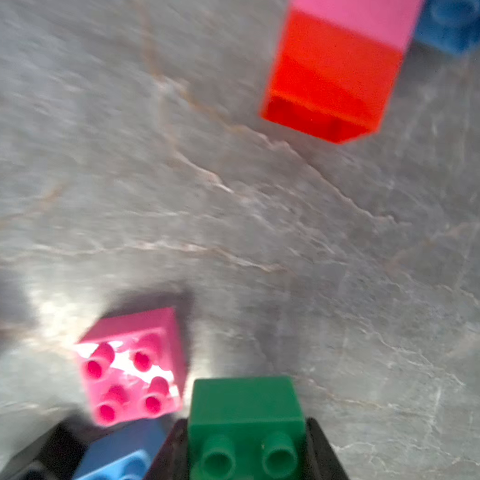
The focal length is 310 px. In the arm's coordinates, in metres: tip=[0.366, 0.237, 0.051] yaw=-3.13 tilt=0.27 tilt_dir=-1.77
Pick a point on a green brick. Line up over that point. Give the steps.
Green brick: pixel (246, 414)
Going straight down, the gripper lands at: (243, 440)
Offset right in the image ≈ 0.000 m
Offset up in the image ≈ 0.018 m
Image right, in the arm's axes = (cos(yaw), sin(yaw)) = (cos(-3.13), sin(-3.13)) = (-1.000, -0.012)
Image up, in the arm's axes = (-sin(yaw), cos(yaw)) = (0.012, -1.000)
Move = offset right × image right + offset up × image up = 0.000 × (-1.000, -0.012) + 0.018 × (0.012, -1.000) = (0.000, -0.018) m
Goal = tip + move = (0.366, 0.237) + (0.000, -0.018) = (0.366, 0.219) m
Distance to move = √(0.000² + (-0.018)²) = 0.018 m
Lined up before the move (within 0.02 m)? 0.018 < 0.02, so yes
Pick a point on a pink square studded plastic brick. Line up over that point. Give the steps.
Pink square studded plastic brick: pixel (133, 368)
Going straight down, the gripper lands at: (243, 440)
Offset right in the image ≈ -0.037 m
Offset up in the image ≈ 0.014 m
Image right, in the arm's axes = (cos(yaw), sin(yaw)) = (cos(-3.13), sin(-3.13)) = (-1.000, -0.012)
Image up, in the arm's axes = (-sin(yaw), cos(yaw)) = (0.012, -1.000)
Move = offset right × image right + offset up × image up = -0.037 × (-1.000, -0.012) + 0.014 × (0.012, -1.000) = (0.037, -0.014) m
Goal = tip + move = (0.366, 0.237) + (0.037, -0.014) = (0.403, 0.223) m
Distance to move = √(0.037² + (-0.014)²) = 0.040 m
Lined up before the move (within 0.02 m)? 0.040 ≥ 0.02, so no
